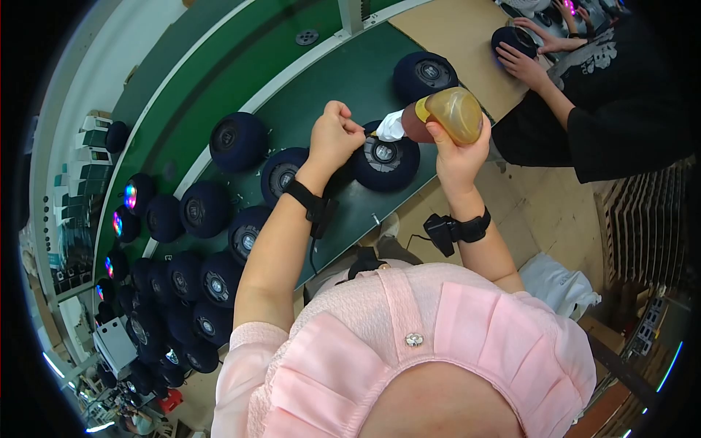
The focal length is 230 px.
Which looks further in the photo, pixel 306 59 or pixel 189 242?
pixel 189 242

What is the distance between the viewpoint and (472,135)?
21.5 centimetres

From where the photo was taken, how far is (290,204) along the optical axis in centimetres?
29.0

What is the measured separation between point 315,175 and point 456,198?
19.6 centimetres

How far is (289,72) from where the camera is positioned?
43.7cm

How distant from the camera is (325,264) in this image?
0.486m

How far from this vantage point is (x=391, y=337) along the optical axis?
179 millimetres

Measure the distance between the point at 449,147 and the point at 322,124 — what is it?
0.591 feet

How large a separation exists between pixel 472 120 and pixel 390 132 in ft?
0.416

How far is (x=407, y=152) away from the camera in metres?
0.391

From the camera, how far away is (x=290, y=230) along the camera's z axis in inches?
11.17

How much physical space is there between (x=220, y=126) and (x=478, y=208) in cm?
50.6

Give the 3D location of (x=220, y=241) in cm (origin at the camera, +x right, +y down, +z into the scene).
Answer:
(-35.6, 5.1, 48.7)

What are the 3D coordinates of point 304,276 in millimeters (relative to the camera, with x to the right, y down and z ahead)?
(-127, 124, 485)

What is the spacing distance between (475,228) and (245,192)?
482mm

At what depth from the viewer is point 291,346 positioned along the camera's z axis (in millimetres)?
151

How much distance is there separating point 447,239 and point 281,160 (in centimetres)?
31.1

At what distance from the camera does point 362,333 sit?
0.572ft

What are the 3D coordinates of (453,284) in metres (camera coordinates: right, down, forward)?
(0.091, 0.062, 0.202)
